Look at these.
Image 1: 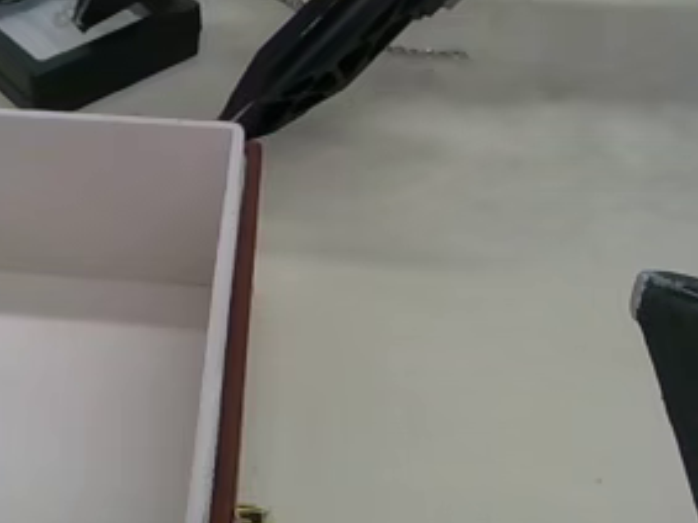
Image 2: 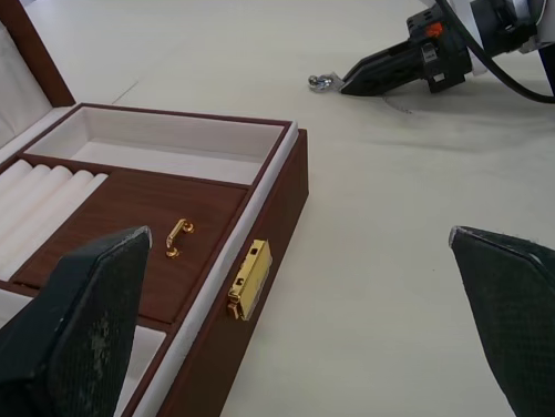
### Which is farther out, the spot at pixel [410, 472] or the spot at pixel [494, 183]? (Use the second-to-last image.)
spot at pixel [494, 183]

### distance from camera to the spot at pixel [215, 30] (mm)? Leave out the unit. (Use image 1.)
346

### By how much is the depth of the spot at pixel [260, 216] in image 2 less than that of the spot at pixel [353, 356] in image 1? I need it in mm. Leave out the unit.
43

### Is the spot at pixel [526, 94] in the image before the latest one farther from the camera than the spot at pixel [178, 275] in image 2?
Yes

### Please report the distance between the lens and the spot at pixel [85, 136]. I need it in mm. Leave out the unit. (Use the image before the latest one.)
219

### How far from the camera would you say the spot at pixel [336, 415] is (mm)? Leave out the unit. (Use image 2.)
183

